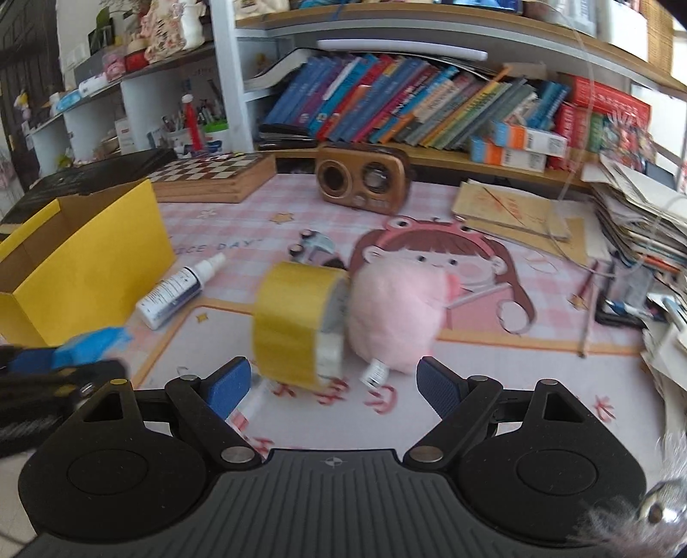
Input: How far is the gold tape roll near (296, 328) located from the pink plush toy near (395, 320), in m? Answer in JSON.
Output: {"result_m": 0.064}
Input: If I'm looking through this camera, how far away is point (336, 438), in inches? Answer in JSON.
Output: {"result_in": 7.9}
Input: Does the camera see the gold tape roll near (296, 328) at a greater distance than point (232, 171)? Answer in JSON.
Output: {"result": false}
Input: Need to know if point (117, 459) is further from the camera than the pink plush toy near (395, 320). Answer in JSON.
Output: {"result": false}
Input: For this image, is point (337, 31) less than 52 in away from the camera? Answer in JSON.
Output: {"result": true}
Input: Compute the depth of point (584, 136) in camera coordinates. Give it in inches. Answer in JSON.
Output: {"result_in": 17.7}
